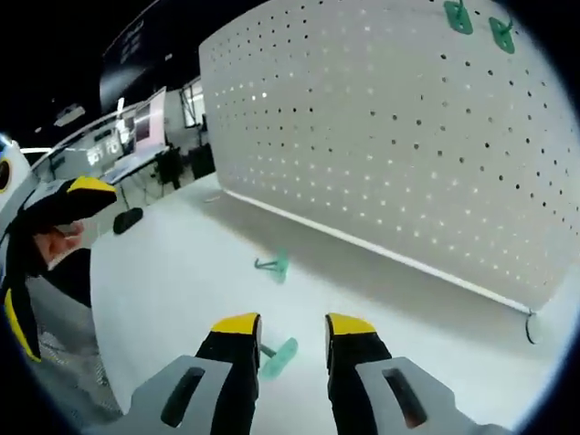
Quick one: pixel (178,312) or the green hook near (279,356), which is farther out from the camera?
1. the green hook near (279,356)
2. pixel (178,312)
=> 2.
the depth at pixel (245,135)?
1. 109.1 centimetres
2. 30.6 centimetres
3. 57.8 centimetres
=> 2.
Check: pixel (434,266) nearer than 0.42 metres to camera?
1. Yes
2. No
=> 1.
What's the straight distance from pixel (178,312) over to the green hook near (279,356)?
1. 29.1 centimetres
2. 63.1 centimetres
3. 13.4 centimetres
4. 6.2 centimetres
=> 3.
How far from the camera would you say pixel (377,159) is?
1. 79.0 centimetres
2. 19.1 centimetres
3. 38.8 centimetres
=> 2.
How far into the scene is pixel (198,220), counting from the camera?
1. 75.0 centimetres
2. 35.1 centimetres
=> 2.
